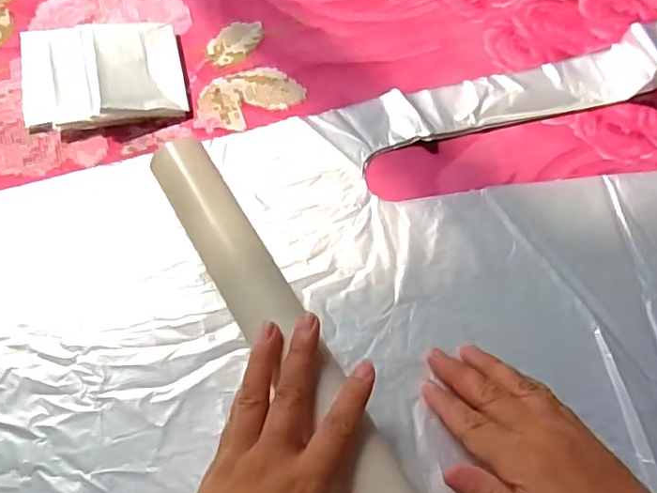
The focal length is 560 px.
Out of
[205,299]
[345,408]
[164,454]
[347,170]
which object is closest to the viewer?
[345,408]

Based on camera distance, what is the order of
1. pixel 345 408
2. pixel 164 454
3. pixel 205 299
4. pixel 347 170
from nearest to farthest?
1. pixel 345 408
2. pixel 164 454
3. pixel 205 299
4. pixel 347 170

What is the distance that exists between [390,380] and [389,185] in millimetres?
136

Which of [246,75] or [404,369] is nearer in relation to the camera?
[404,369]

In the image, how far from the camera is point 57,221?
0.369 metres

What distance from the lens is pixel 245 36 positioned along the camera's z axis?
1.471 feet

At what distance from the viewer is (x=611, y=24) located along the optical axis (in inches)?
18.36

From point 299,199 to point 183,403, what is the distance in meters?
0.155

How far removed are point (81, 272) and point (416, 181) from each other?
0.237 m

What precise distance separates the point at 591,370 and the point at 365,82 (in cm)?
25.2

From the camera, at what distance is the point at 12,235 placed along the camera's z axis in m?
0.365

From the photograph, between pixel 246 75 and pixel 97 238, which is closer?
pixel 97 238

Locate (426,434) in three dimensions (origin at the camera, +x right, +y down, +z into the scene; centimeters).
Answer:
(5.7, 11.2, 33.4)

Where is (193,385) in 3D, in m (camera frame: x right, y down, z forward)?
(-0.084, 0.086, 0.337)

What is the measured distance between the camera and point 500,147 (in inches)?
16.49

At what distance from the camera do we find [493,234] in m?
0.388

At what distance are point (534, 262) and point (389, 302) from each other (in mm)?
100

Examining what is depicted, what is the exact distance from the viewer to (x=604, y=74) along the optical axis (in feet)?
1.453

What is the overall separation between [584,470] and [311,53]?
33.6 centimetres

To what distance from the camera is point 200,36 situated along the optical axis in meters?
0.444

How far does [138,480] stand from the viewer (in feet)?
1.029

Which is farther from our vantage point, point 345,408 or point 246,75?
point 246,75

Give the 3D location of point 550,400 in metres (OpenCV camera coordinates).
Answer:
(0.124, 0.087, 0.322)
